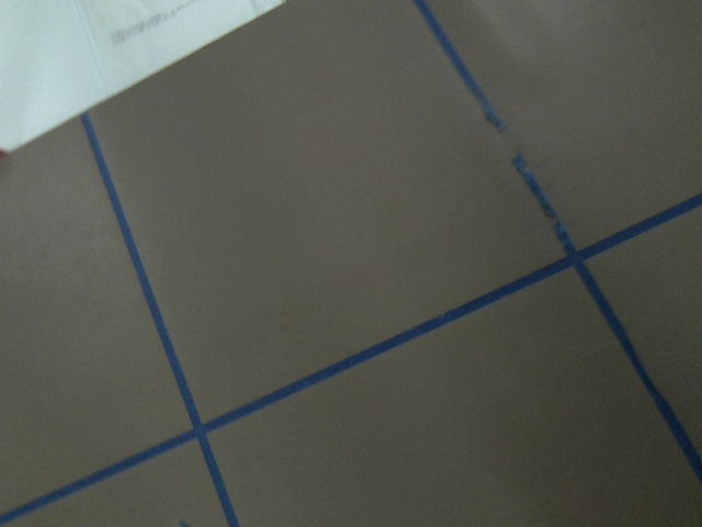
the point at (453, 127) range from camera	0.50 m.
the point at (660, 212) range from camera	0.45 m.
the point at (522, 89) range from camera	0.49 m.
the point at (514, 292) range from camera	0.46 m.
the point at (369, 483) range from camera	0.46 m.
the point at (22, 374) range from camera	0.54 m.
